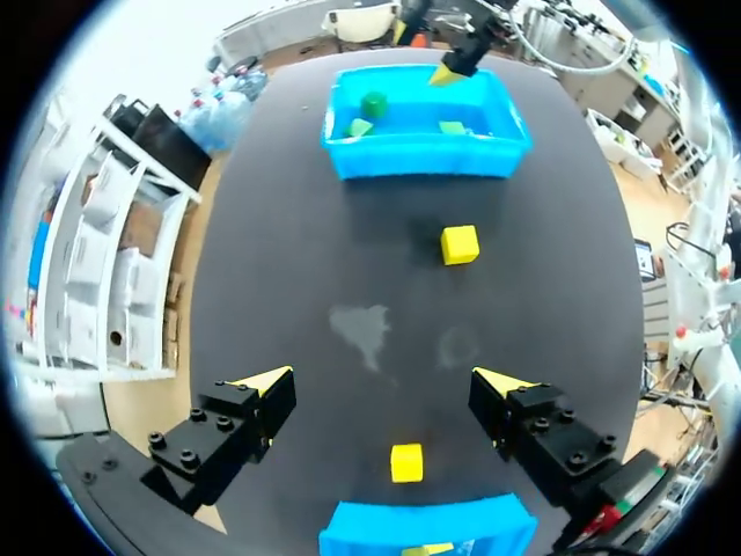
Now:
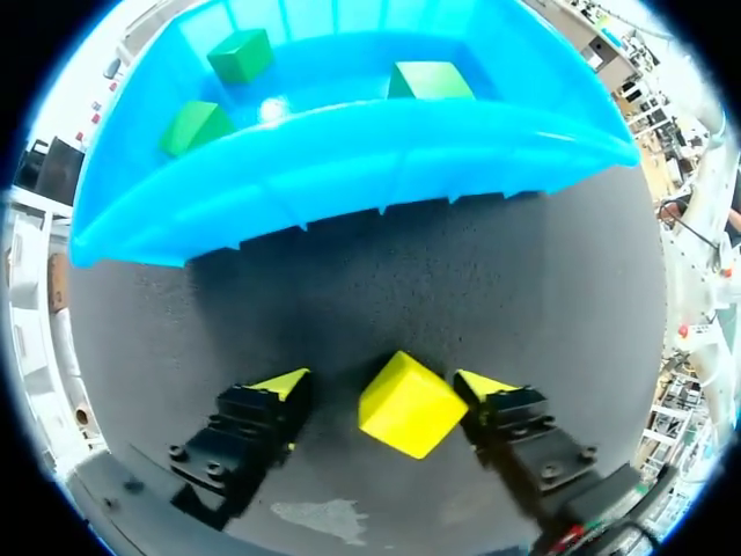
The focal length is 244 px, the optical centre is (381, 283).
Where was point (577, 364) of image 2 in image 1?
[530, 264]
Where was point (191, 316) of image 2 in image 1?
[339, 199]
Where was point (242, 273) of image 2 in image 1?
[370, 187]
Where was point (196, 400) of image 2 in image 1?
[323, 235]
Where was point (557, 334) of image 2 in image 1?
[511, 240]
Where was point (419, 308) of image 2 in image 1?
[438, 208]
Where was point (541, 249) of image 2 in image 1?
[500, 200]
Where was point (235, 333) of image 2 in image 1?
[361, 206]
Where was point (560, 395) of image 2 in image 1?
[519, 279]
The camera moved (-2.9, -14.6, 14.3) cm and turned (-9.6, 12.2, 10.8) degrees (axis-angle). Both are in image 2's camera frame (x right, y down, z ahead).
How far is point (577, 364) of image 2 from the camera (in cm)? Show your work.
In image 1: (530, 264)
Lens distortion: too large to triangulate
Depth: about 12.1 cm
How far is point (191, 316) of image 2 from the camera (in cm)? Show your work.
In image 1: (339, 199)
Lens distortion: too large to triangulate
Depth: about 9.9 cm
